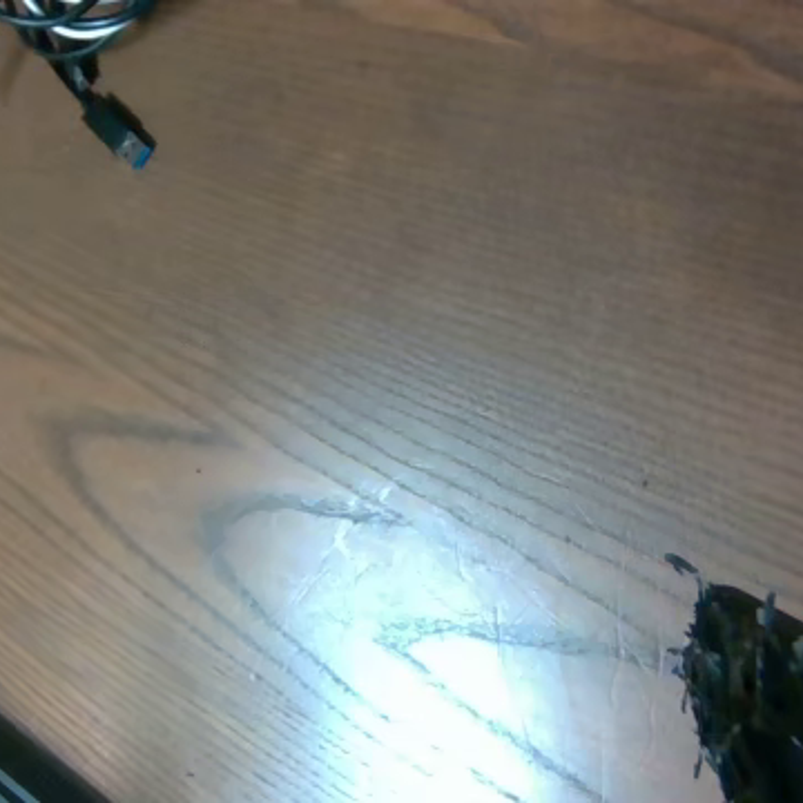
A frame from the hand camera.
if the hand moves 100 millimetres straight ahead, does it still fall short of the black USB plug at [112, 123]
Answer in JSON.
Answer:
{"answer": true}
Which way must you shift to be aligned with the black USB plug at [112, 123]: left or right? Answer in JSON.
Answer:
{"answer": "left"}
